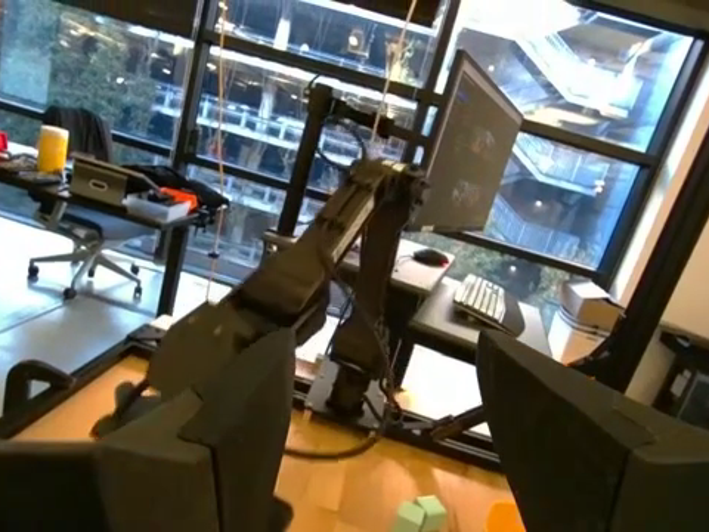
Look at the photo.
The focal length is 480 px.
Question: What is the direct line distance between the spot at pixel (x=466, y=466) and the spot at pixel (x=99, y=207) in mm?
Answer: 1815

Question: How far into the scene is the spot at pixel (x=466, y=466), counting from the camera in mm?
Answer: 741

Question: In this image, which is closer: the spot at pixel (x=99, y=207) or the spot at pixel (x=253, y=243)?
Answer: spot at pixel (x=99, y=207)

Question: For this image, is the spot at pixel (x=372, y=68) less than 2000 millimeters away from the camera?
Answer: No.

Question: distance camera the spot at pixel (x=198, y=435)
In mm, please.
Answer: 60

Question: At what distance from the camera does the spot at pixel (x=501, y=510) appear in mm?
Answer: 593

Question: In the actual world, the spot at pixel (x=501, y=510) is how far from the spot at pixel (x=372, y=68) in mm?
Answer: 3146

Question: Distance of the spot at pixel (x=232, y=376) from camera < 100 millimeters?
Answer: Yes.

